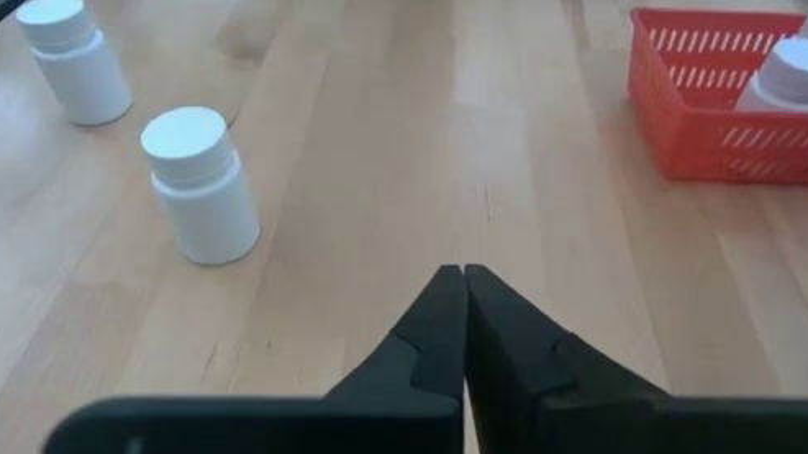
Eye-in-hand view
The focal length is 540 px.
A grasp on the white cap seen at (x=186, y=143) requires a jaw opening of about 0.032 meters.
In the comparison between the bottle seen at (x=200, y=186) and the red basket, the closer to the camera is the bottle.
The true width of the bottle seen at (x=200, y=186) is 0.038 meters.
